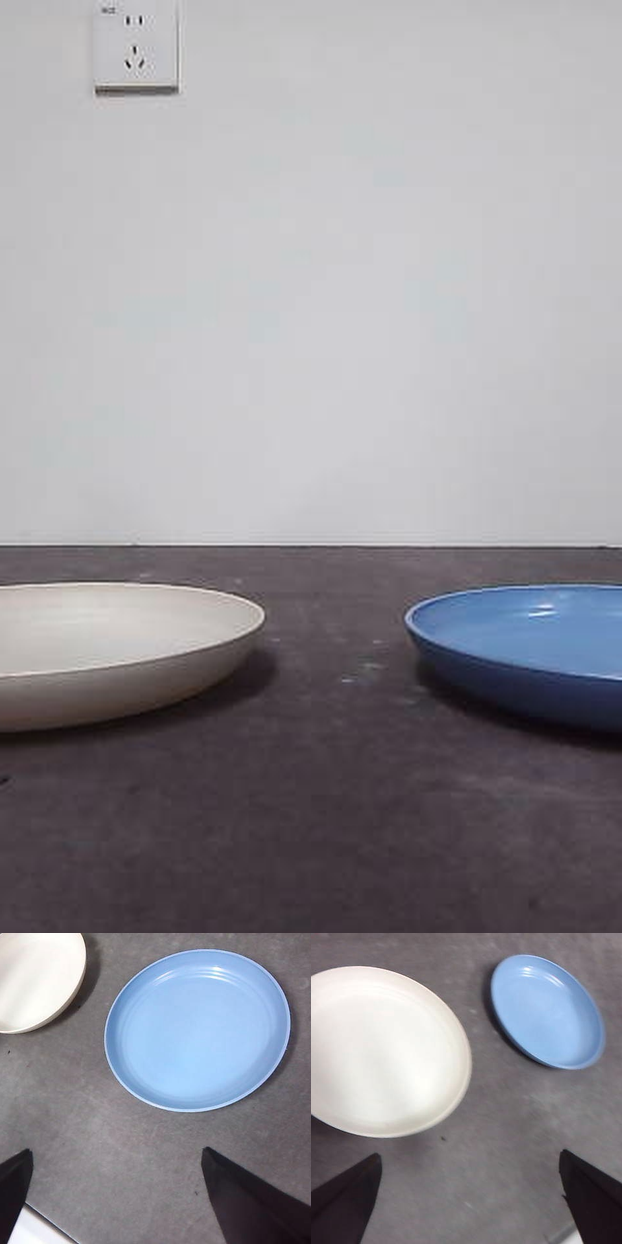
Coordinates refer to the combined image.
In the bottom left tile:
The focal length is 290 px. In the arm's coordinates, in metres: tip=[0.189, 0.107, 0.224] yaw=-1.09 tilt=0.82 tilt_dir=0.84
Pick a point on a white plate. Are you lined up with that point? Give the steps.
White plate: at (27, 981)
Where the gripper would land if it went straight down: (185, 1187)
Offset right in the picture ~ -0.213 m
Offset up in the picture ~ 0.302 m
Picture right, in the arm's axes = (cos(yaw), sin(yaw)) = (cos(-1.09), sin(-1.09)) = (0.462, -0.887)
Picture up, in the arm's axes = (-sin(yaw), cos(yaw)) = (0.887, 0.462)
Move = offset right * picture right + offset up * picture up = -0.213 * (0.462, -0.887) + 0.302 * (0.887, 0.462) = (0.169, 0.328) m
Goal = tip + move = (0.189, 0.107) + (0.169, 0.328) = (0.358, 0.435) m
Length of the move = sqrt(0.169**2 + 0.328**2) = 0.369 m
Lined up (within 0.02 m)? 0.369 >= 0.02, so no
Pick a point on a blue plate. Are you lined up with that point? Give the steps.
Blue plate: at (198, 1029)
Where the gripper would land if it went straight down: (185, 1187)
Offset right in the picture ~ 0.030 m
Offset up in the picture ~ 0.176 m
Picture right, in the arm's axes = (cos(yaw), sin(yaw)) = (cos(-1.09), sin(-1.09)) = (0.462, -0.887)
Picture up, in the arm's axes = (-sin(yaw), cos(yaw)) = (0.887, 0.462)
Move = offset right * picture right + offset up * picture up = 0.030 * (0.462, -0.887) + 0.176 * (0.887, 0.462) = (0.170, 0.055) m
Goal = tip + move = (0.189, 0.107) + (0.170, 0.055) = (0.359, 0.162) m
Length of the move = sqrt(0.170**2 + 0.055**2) = 0.179 m
Lined up (within 0.02 m)? 0.179 >= 0.02, so no
